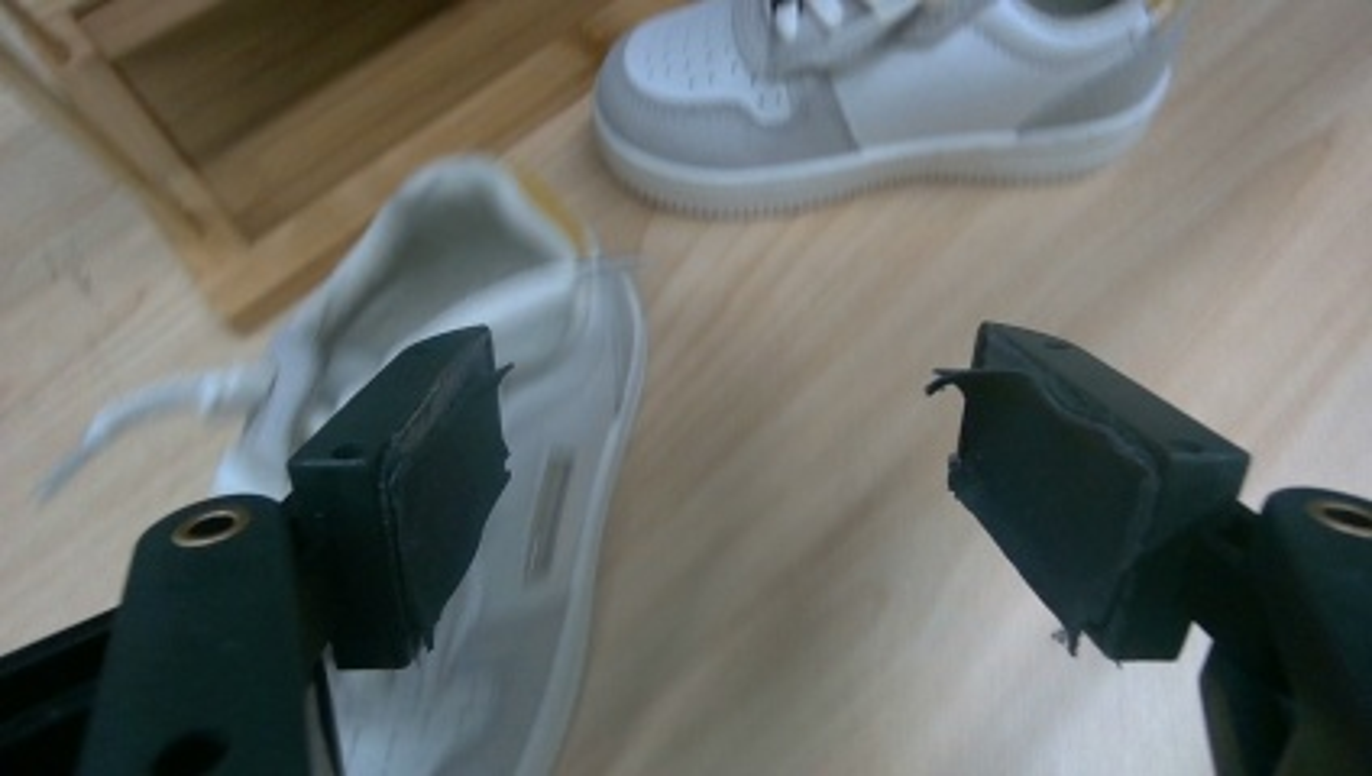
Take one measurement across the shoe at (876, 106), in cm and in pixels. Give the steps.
Real span ≈ 15.4 cm
Endpoints: (597, 106), (1156, 106)
Span in the image = 1156 - 597 = 559 px
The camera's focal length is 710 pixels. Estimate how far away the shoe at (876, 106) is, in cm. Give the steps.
Depth = focal length * real span / span in the image = 710 * 15.4 / 559 = 19.6 cm
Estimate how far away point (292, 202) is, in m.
0.237
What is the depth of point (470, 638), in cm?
16.4
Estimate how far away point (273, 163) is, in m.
0.246
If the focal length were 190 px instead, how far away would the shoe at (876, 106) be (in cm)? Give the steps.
Depth = focal length * real span / span in the image = 190 * 15.4 / 559 = 5.2 cm
